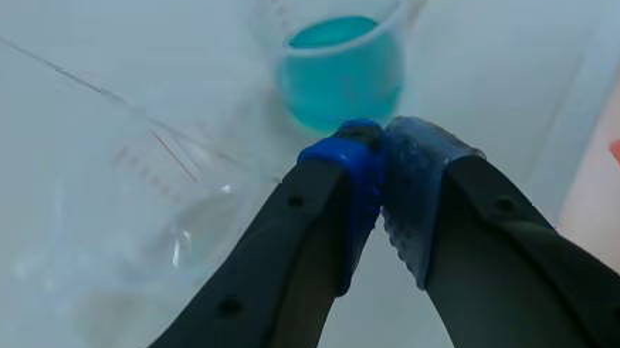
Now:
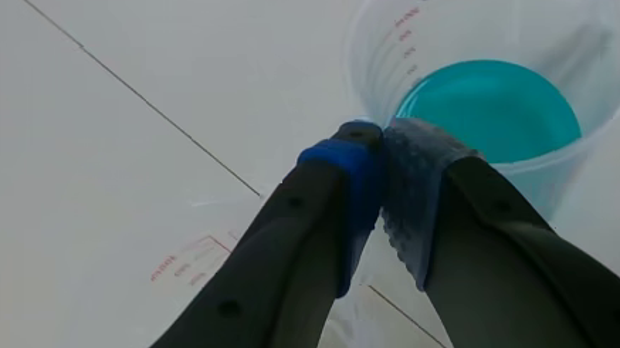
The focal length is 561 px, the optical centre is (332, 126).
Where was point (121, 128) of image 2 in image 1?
[64, 109]
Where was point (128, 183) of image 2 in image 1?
[76, 147]
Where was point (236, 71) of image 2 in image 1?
[155, 55]
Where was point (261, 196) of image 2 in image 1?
[185, 136]
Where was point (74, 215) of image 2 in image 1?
[32, 177]
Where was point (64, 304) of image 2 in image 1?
[33, 240]
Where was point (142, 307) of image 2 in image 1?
[99, 229]
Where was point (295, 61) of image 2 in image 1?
[201, 42]
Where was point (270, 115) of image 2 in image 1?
[186, 81]
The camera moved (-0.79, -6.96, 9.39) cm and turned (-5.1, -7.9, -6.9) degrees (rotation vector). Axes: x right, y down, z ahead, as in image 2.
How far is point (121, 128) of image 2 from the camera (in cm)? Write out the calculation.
Same point in image 1: (64, 109)
Lens distortion: small
Corrected for the turn = (64, 109) rotated by (5.1, 7.9, 6.9) degrees = (158, 35)
Shift in y = 35 - 128 = -93 px
Pixels from centre = 35 - 126 = -91 px
Depth = (focal length * move down - pixels from centre * move ahead) / shift = (561 * (-6.96) - (-91) * 9.39) / (-93) = (-3904.56 - (-854.49)) / (-93) = -3050.07 / (-93) = 32.8 cm
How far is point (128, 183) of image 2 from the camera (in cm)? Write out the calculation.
Same point in image 1: (76, 147)
Lens distortion: small
Corrected for the turn = (76, 147) rotated by (5.1, 7.9, 6.9) degrees = (166, 72)
Shift in y = 72 - 183 = -111 px
Pixels from centre = 72 - 126 = -54 px
Depth = (focal length * move down - pixels from centre * move ahead) / shift = (561 * (-6.96) - (-54) * 9.39) / (-111) = (-3904.56 - (-507.06)) / (-111) = -3397.5 / (-111) = 30.6 cm
